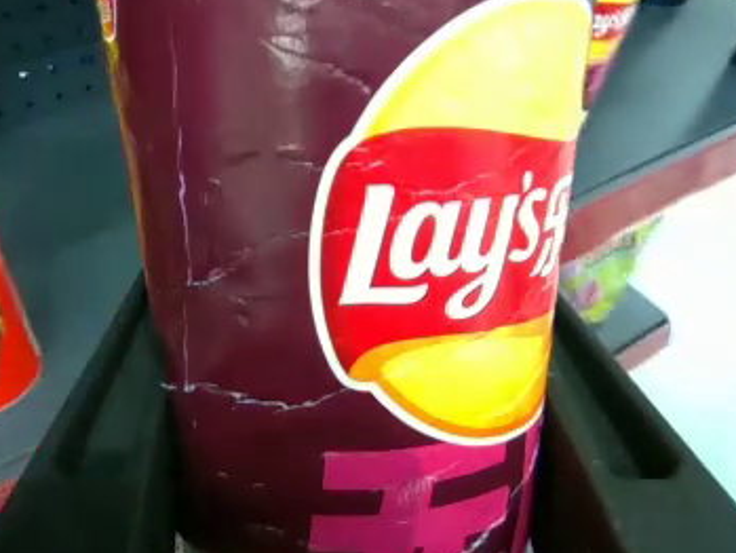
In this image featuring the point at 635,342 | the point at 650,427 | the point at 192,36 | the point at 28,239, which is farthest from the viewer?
the point at 635,342

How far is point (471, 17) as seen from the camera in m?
0.063

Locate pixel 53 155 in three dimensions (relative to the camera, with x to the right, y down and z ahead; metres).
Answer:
(-0.243, -0.094, 0.515)

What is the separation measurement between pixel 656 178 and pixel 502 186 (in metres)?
0.541

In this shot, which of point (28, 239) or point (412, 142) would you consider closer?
point (412, 142)

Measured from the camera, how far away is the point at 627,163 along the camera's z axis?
0.566m

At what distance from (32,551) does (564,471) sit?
0.197 ft

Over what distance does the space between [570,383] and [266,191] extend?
0.051 metres

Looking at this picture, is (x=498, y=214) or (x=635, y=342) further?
(x=635, y=342)

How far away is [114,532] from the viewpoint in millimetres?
66

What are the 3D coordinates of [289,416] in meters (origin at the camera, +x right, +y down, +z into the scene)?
(-0.009, 0.015, 0.075)

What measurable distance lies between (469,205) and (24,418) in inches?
14.13

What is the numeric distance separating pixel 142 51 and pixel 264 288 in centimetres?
2.6

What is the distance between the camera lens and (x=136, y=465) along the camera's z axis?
0.243 feet

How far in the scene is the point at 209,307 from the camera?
0.073 metres

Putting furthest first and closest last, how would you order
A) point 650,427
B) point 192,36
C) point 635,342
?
point 635,342, point 650,427, point 192,36

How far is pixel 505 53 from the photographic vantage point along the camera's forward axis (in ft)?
0.216

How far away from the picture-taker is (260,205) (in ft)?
0.220

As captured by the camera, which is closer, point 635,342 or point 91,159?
point 91,159

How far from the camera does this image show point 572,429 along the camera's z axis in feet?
0.279

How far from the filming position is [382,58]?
6.2 cm

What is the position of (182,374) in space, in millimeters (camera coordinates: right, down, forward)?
(-22, 11, 79)
